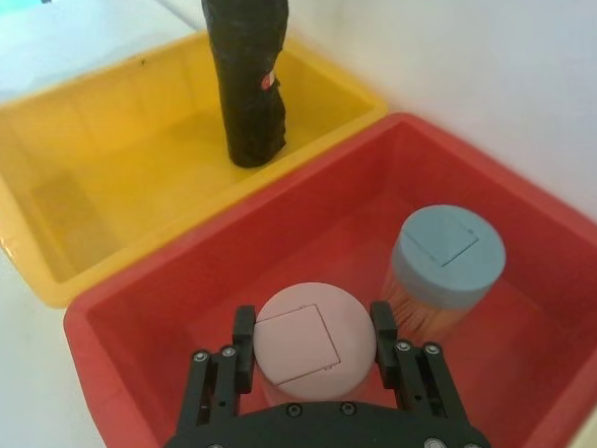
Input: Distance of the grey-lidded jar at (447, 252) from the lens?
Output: approx. 17.1 centimetres
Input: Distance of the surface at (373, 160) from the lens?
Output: approx. 26.3 centimetres
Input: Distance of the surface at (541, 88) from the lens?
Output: approx. 19.6 centimetres
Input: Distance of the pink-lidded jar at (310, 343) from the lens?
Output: approx. 15.2 centimetres
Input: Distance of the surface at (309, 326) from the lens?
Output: approx. 15.6 centimetres
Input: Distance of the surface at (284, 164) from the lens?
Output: approx. 23.1 centimetres
